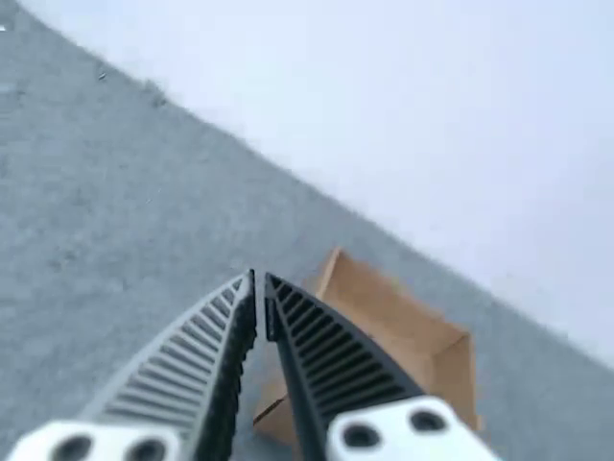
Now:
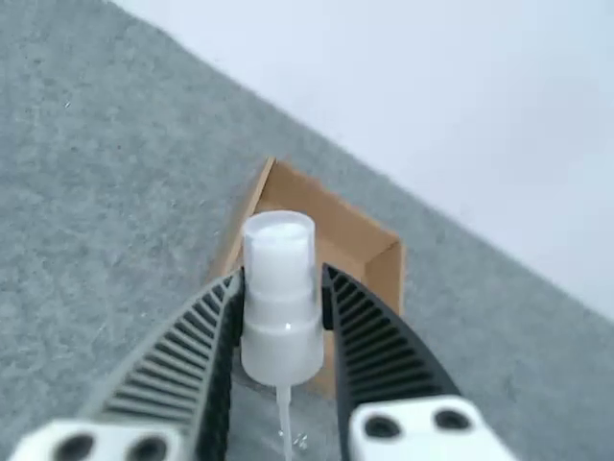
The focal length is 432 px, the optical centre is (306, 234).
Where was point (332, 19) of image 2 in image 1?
[389, 119]
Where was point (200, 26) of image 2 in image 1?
[265, 130]
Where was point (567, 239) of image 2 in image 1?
out of view
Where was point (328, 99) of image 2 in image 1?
[385, 191]
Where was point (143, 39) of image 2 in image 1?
[214, 143]
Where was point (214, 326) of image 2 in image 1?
on the gripper
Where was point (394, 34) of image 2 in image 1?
[450, 130]
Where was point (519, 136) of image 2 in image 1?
[588, 225]
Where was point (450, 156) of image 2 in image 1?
[514, 245]
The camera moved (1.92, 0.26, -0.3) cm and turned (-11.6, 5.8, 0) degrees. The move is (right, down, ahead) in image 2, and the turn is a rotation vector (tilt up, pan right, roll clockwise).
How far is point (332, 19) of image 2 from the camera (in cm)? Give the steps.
Same point in image 1: (389, 119)
Lens distortion: small
Without the rotation = (389, 119) rotated by (11.6, -5.8, 0) degrees = (349, 21)
Disparity in x = 349 - 332 = 17 px
Pixels from centre = 349 - 306 = 43 px
Depth = (focal length * move right - pixels from centre * move ahead) / disparity = (432 * 1.92 - 43 * (-0.3)) / 17 = (829.44 - (-12.9)) / 17 = 842.34 / 17 = 49.5 cm
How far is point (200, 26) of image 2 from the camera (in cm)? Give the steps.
Same point in image 1: (265, 130)
Lens distortion: small
Without the rotation = (265, 130) rotated by (11.6, -5.8, 0) degrees = (215, 29)
Disparity in x = 215 - 200 = 15 px
Pixels from centre = 215 - 306 = -91 px
Depth = (focal length * move right - pixels from centre * move ahead) / disparity = (432 * 1.92 - (-91) * (-0.3)) / 15 = (829.44 - 27.3) / 15 = 802.14 / 15 = 53.5 cm
